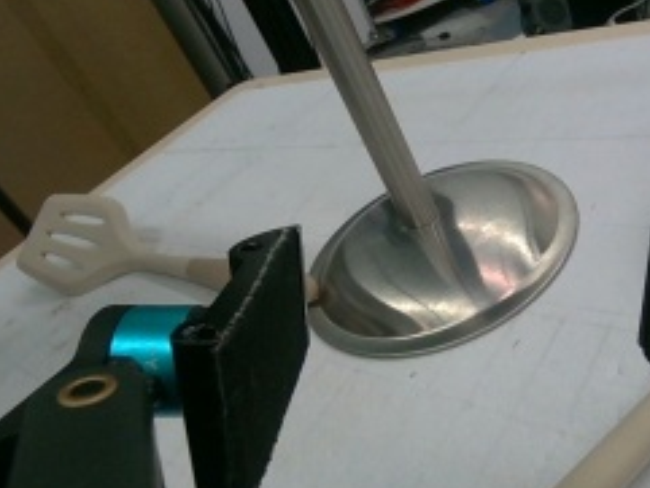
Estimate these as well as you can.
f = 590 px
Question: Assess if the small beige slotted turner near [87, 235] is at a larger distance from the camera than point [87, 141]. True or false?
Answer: False

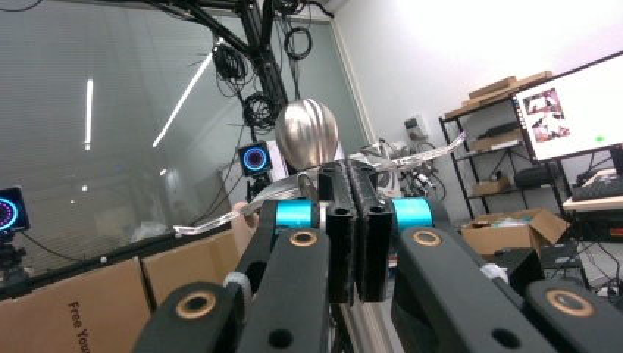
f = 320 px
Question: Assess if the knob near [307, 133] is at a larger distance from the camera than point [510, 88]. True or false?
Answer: False

